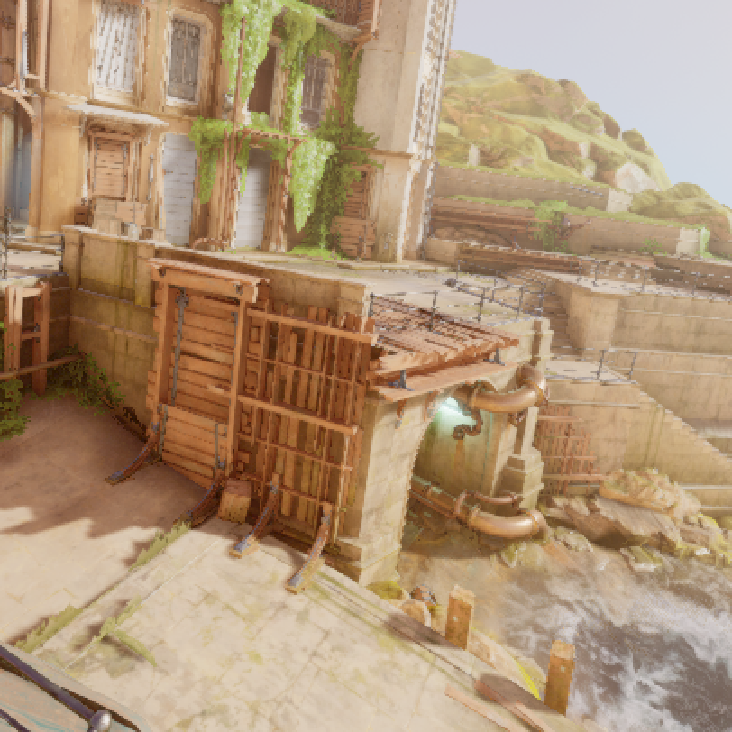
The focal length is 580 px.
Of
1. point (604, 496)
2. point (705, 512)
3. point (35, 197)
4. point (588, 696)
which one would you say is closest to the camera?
point (588, 696)

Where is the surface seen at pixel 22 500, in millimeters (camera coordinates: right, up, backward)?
(-6595, -2484, -11409)

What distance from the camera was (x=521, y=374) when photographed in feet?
53.0

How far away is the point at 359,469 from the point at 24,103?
14204mm

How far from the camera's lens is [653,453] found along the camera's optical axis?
64.4 feet

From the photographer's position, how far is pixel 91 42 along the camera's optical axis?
1622 cm

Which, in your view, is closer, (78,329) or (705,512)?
(78,329)

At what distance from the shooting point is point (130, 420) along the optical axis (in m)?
14.1

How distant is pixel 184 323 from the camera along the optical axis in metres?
12.7

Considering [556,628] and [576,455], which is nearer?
[556,628]

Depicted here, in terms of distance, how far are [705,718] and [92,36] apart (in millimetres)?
23776

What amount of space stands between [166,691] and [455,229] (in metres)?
22.6

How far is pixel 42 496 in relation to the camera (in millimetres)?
11609

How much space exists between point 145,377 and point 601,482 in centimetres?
1426

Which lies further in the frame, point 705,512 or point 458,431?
point 705,512

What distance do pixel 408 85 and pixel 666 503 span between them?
1745 cm

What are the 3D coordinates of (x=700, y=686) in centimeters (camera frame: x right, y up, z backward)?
(779, -729, -1497)

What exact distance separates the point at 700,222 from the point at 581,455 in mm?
19190

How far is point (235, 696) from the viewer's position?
9.14 metres

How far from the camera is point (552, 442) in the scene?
60.9 feet

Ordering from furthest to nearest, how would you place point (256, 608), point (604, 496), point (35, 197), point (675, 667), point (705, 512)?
1. point (705, 512)
2. point (604, 496)
3. point (35, 197)
4. point (675, 667)
5. point (256, 608)

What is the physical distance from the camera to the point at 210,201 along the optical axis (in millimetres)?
19936

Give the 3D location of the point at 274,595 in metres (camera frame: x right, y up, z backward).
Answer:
(-1.64, -4.00, -11.02)
